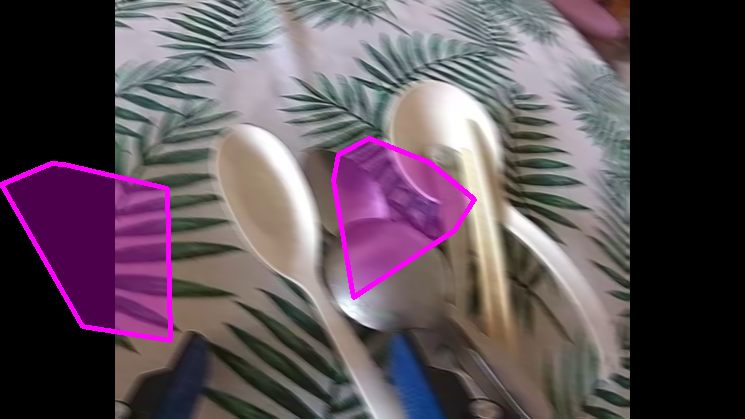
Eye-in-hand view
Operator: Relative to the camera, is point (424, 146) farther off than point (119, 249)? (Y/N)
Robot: Y
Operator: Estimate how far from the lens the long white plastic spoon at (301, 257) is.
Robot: about 13.5 cm
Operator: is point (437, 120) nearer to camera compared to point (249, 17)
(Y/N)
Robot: Y
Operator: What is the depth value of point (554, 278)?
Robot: about 16.8 cm
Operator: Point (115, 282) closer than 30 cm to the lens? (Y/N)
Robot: Y
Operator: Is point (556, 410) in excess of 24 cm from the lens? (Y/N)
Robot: N
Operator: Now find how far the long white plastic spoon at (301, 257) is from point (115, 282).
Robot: about 7.4 cm
